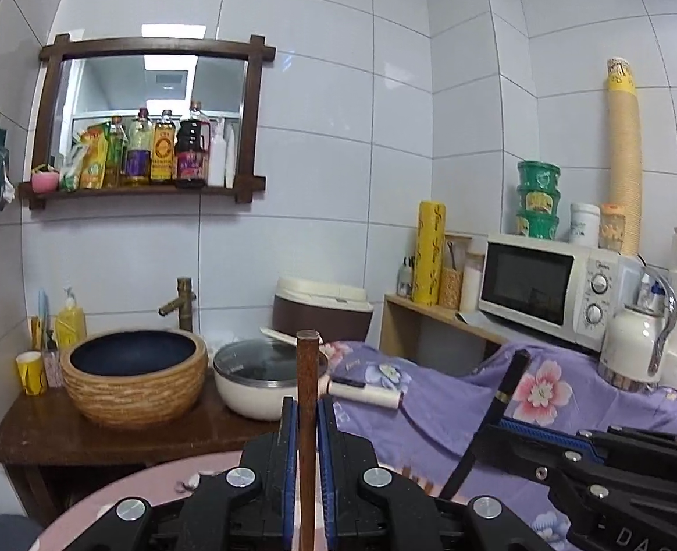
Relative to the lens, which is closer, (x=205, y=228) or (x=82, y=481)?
(x=82, y=481)

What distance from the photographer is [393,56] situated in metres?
1.25

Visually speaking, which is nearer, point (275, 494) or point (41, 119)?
point (275, 494)

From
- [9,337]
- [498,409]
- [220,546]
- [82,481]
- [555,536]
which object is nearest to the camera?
[220,546]

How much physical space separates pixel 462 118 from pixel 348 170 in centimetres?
50.1

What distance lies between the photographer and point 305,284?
1014mm

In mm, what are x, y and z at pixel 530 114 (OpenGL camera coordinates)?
(740, 629, -1131)

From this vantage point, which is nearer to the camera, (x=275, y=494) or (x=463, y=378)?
(x=275, y=494)

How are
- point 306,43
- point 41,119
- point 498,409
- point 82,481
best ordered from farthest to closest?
point 306,43
point 41,119
point 82,481
point 498,409

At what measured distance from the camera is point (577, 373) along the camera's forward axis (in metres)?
0.67

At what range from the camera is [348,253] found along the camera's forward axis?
1.29 meters

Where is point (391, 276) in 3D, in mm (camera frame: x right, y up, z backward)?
(205, -1, -1386)

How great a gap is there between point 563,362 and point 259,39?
1271 mm

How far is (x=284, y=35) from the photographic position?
104.8cm

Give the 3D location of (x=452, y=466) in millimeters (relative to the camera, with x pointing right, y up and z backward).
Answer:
(276, -434, -719)

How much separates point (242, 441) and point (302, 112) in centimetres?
101.5

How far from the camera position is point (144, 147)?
2.793 ft

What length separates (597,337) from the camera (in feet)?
2.29

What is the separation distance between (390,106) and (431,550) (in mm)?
1428

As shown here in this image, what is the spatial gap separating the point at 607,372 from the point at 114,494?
1.01 m

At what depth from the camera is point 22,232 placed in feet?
2.51

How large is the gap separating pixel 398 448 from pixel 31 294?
114.4 cm

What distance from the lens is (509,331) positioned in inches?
37.76
